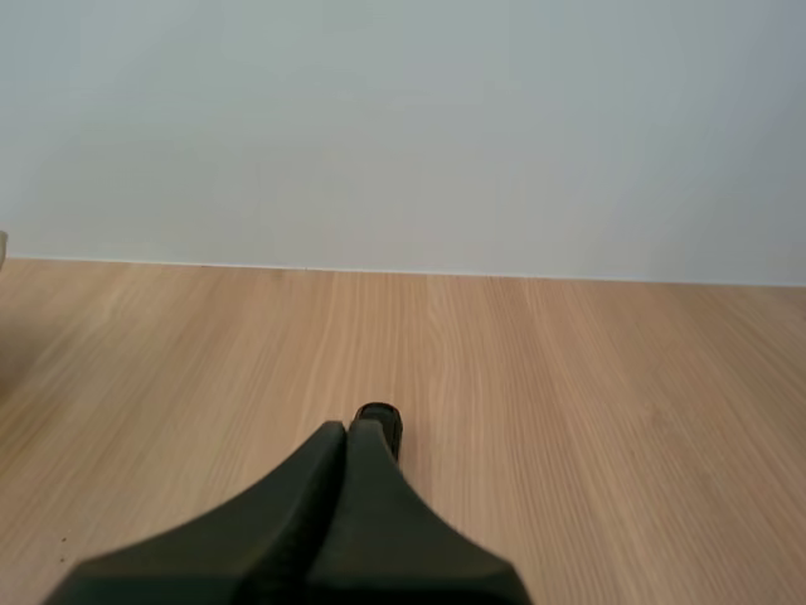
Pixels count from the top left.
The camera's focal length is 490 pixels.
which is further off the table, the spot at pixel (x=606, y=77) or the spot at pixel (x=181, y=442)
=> spot at pixel (x=606, y=77)
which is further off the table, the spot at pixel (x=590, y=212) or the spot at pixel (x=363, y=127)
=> spot at pixel (x=363, y=127)
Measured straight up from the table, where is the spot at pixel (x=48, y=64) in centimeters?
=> 16.1
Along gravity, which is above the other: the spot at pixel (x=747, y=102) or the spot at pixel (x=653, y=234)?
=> spot at pixel (x=747, y=102)
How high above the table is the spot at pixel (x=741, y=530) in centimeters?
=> 0.0
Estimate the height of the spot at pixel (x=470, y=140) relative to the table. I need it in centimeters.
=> 11.8
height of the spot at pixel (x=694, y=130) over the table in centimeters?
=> 13.2
